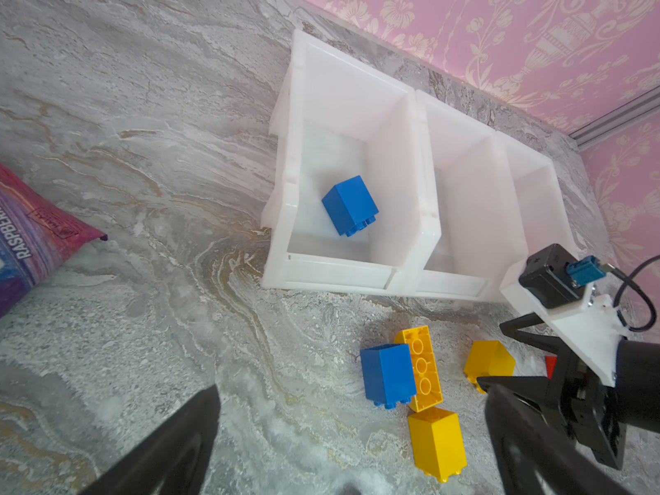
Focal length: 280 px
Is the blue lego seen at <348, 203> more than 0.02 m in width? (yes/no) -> yes
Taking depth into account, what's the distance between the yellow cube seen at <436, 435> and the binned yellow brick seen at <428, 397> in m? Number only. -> 0.028
